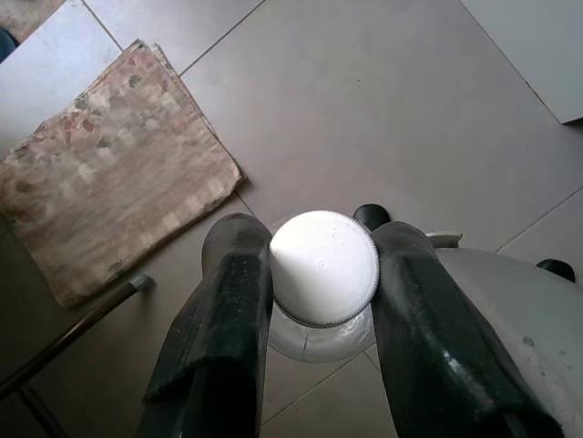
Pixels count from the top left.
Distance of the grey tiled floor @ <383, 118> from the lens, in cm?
63

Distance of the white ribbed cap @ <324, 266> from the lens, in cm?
8

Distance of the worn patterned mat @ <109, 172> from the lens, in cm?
68

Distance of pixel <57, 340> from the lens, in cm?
59

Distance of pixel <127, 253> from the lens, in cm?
68

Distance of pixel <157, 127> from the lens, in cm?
66

